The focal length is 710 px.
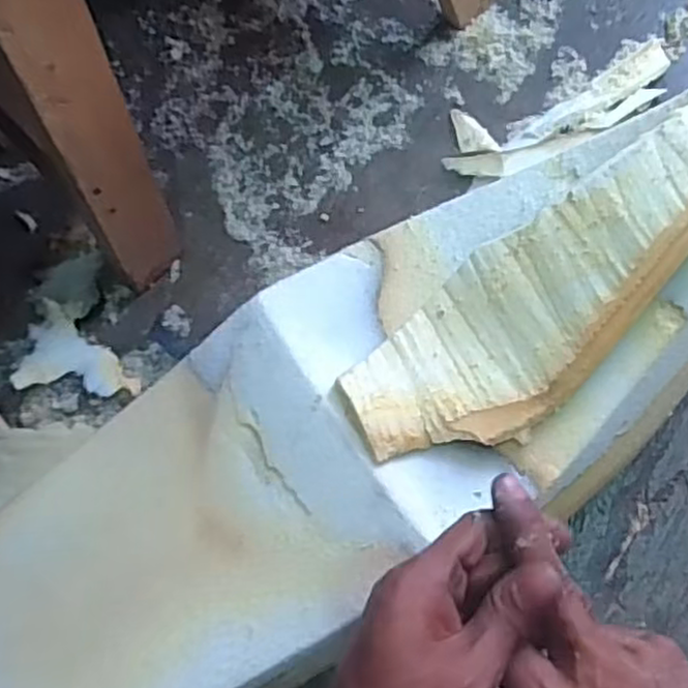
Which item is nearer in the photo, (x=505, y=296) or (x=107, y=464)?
(x=505, y=296)

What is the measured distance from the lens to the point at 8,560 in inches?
20.74

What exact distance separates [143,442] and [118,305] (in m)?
0.209

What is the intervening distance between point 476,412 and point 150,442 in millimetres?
220

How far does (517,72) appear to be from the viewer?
694 millimetres

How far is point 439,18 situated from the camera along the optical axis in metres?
0.730

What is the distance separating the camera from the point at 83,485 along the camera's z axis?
535 millimetres

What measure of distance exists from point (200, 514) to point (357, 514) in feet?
0.341

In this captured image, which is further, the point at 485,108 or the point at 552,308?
the point at 485,108

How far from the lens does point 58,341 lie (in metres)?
0.689

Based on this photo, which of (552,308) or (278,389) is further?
(278,389)

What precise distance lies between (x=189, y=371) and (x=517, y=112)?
39.7 cm

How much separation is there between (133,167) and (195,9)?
0.287 m

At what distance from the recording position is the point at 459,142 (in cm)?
67.1

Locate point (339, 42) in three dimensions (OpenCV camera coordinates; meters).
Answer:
(0.002, -0.311, 0.741)

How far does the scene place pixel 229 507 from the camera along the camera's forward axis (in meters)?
0.503

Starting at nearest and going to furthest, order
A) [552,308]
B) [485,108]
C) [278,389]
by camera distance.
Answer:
[552,308] → [278,389] → [485,108]

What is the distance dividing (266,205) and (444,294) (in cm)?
26.2

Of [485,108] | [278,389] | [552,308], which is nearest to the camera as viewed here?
[552,308]

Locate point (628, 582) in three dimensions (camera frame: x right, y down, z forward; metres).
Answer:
(0.229, 0.191, 0.543)

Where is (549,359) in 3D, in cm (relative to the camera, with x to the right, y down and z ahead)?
(14.0, 1.0, 46.4)

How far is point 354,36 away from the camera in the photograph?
0.741 meters

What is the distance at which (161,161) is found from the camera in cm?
74.0
